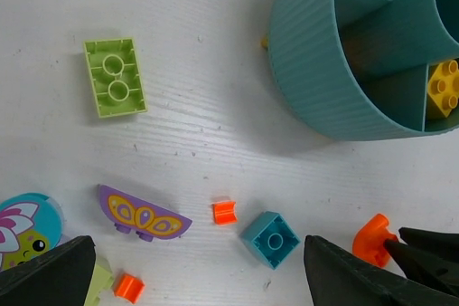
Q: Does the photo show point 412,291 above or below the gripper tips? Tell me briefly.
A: In the photo, point 412,291 is below the gripper tips.
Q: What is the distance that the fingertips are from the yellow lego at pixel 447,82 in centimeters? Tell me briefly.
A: Measured from the fingertips, the yellow lego at pixel 447,82 is 21.9 centimeters away.
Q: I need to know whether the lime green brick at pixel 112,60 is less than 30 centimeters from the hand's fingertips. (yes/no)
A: Yes.
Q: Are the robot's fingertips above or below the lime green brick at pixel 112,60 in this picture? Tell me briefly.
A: The robot's fingertips appear below the lime green brick at pixel 112,60 in the picture.
